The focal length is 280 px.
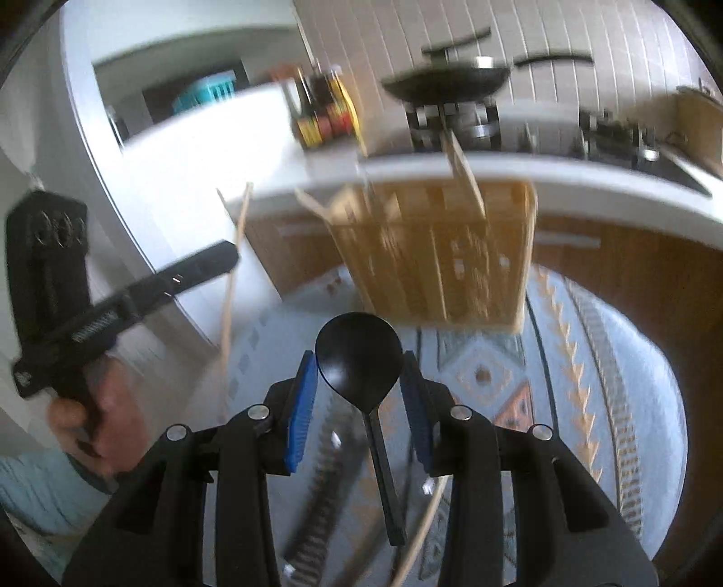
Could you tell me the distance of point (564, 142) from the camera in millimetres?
368

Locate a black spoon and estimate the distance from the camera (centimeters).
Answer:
(359, 357), 11.6 centimeters

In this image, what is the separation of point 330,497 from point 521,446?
212 mm

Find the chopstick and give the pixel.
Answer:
(231,289)

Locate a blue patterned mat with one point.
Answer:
(588, 407)

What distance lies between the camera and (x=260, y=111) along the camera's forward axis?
64.3 centimetres

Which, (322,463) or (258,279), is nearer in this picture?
(322,463)

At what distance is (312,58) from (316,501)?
1.206 metres

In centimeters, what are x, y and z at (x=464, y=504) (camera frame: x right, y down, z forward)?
(2.3, 4.6, 4.5)

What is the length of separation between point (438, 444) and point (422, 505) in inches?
6.77

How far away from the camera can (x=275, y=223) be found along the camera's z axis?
0.599m

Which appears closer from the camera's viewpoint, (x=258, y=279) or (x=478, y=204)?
(x=478, y=204)

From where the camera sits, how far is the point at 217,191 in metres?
0.588

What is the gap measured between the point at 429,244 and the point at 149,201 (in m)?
0.568

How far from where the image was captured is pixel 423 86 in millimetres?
427

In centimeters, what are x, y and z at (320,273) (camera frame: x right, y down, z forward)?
(-9.7, -4.9, 66.0)

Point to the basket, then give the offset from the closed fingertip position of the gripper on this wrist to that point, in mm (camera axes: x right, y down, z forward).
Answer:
[443,253], offset (70, -71, 100)

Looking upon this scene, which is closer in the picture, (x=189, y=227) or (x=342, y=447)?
(x=342, y=447)

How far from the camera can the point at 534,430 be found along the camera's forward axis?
0.210 ft

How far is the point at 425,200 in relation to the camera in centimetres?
27.3

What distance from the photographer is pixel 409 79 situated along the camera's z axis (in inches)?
16.61
